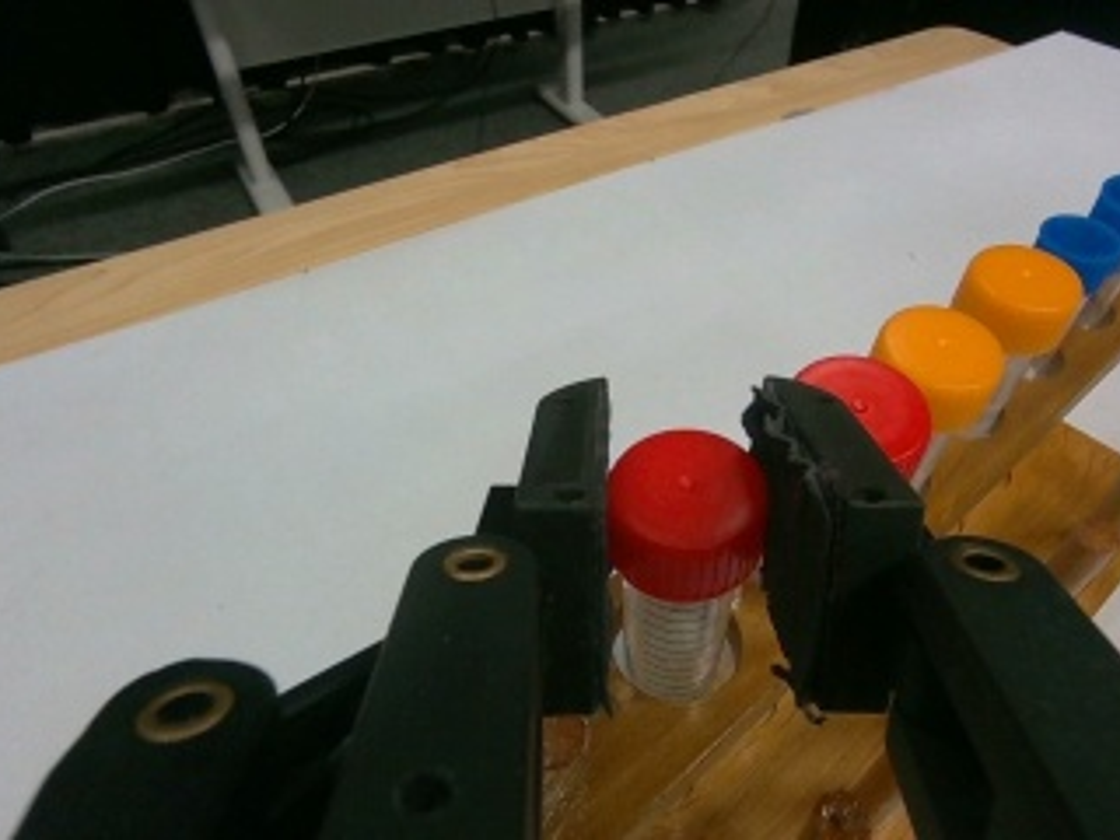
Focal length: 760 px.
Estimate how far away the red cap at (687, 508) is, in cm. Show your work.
Physical size ≈ 2.1 cm
Edges: (687, 432), (687, 600)
Apparent size = 600 - 432 = 168 px
Depth = focal length · physical size / apparent size = 760 · 2.1 / 168 = 9.5 cm
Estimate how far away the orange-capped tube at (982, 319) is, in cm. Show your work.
Physical size ≈ 1.7 cm
Edges: (955, 298), (1030, 356)
Apparent size = √((1030 - 955)² + (356 - 298)²) = 95 px
Depth = focal length · physical size / apparent size = 760 · 1.7 / 95 = 13.6 cm
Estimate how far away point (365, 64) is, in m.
2.001
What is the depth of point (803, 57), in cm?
150.7
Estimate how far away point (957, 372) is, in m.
0.122
